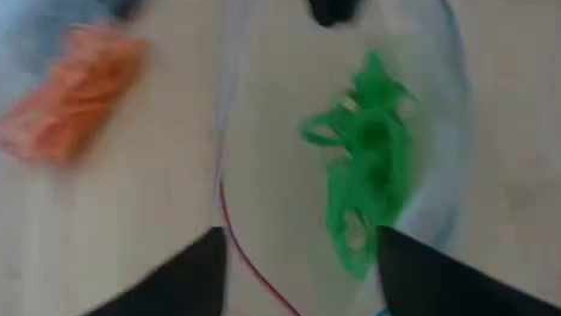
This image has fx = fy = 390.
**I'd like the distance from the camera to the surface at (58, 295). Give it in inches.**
The camera is 10.8 inches from the surface at (58, 295).

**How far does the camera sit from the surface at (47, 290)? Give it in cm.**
27.9 centimetres, roughly.

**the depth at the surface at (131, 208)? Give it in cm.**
28.6 centimetres, roughly.

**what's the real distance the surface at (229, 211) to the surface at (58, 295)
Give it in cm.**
That's roughly 14.4 centimetres.

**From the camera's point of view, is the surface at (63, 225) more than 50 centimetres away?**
no

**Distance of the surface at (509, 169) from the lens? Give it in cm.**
It's about 23.6 centimetres away.

